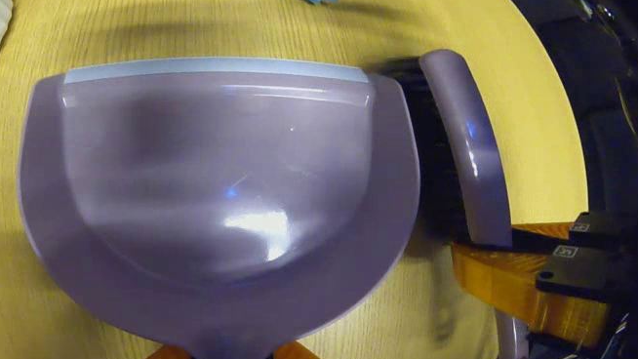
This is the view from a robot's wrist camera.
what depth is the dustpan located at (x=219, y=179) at 15.8 centimetres.
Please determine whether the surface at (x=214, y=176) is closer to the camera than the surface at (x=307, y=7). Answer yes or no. Yes.
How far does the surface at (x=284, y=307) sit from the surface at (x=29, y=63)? 25.3 centimetres.
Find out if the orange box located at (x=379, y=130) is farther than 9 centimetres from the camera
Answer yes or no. Not visible.
